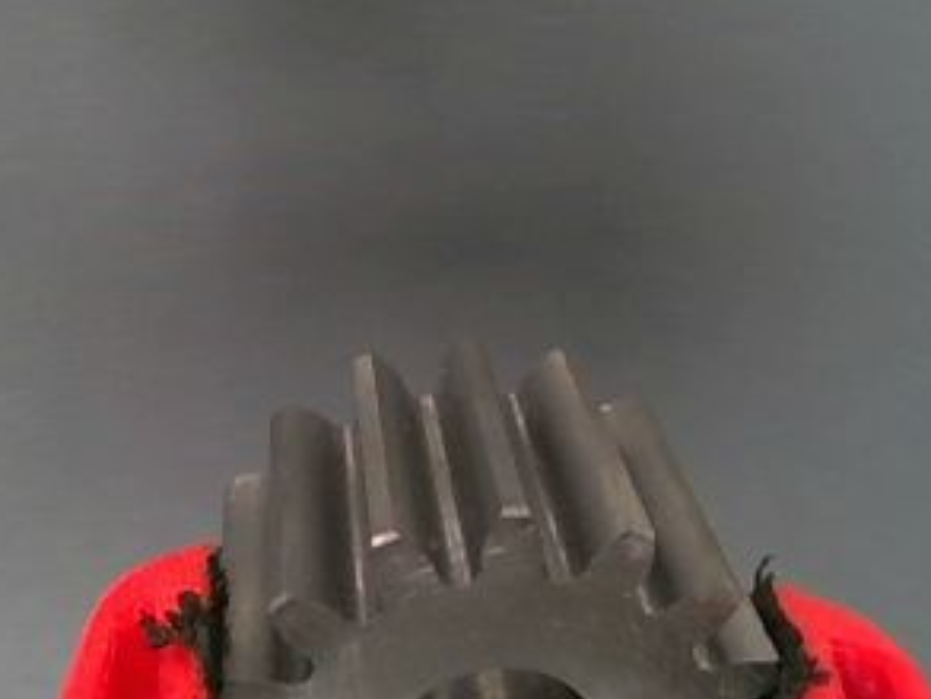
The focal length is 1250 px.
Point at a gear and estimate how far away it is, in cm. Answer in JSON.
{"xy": [497, 643], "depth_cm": 8.4}
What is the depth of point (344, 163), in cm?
20.7
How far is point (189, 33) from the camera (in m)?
0.196
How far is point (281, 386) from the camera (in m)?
0.227
